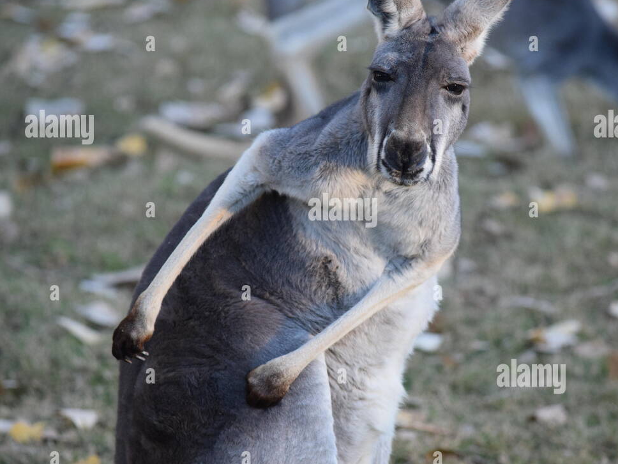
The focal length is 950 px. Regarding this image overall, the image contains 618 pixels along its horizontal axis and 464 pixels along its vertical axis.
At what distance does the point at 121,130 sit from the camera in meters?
5.23

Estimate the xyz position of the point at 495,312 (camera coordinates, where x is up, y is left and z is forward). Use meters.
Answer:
(-0.32, -0.73, 3.69)

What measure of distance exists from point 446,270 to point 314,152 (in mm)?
1865

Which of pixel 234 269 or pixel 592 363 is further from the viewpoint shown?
pixel 592 363

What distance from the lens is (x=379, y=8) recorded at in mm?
2180

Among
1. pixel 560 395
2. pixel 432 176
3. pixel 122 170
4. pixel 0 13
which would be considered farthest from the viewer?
pixel 0 13

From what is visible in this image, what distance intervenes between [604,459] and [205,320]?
55.4 inches

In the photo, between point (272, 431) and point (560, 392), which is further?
point (560, 392)

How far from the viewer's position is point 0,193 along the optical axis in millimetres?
4493

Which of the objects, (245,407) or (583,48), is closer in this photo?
(245,407)

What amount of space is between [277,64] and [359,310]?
3.08 metres

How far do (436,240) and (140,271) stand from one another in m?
1.95

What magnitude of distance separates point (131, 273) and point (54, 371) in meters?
0.68

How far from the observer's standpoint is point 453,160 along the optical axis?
2309 millimetres

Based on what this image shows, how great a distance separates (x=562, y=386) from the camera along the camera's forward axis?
10.6 feet

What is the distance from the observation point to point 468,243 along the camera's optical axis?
13.8 ft

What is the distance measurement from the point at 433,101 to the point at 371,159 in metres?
0.18

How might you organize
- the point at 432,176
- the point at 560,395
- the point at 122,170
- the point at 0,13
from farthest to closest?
1. the point at 0,13
2. the point at 122,170
3. the point at 560,395
4. the point at 432,176

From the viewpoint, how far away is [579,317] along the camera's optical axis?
3640 millimetres

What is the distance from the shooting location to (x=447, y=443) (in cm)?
298

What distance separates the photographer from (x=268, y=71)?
18.9 feet

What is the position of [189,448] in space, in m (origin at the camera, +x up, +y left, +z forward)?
(-0.47, 0.26, 2.07)

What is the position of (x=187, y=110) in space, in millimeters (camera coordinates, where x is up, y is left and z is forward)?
(688, 688, 5405)
